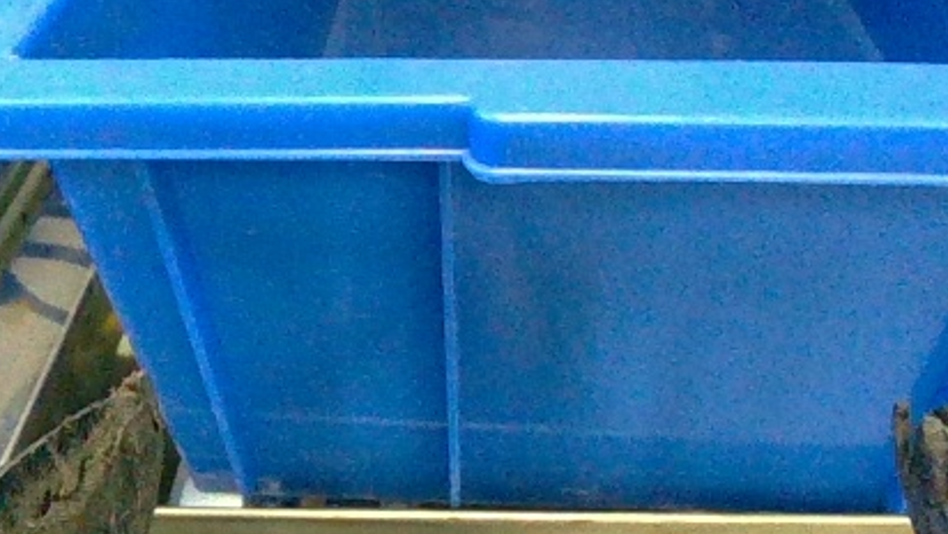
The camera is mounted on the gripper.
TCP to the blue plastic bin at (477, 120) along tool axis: 0.08 m
